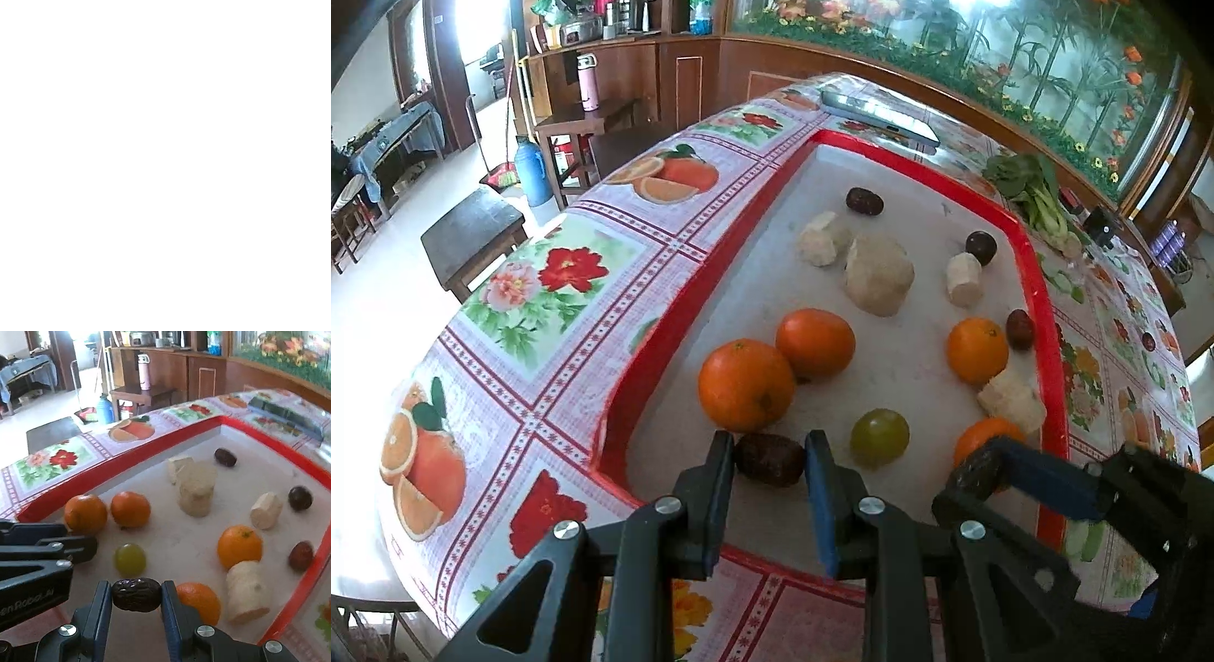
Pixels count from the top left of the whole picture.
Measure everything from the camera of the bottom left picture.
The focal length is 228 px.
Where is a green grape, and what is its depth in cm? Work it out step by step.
Pixel: (130, 558)
Edges: (113, 563), (147, 558)
Size in the image = √((147 - 113)² + (563 - 558)²) = 34 px
Real size ≈ 2.3 cm
Depth = focal length · real size / size in the image = 228 · 2.3 / 34 = 15.4 cm
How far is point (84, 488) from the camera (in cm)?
21.7
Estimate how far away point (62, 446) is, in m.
0.285
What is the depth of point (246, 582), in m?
0.127
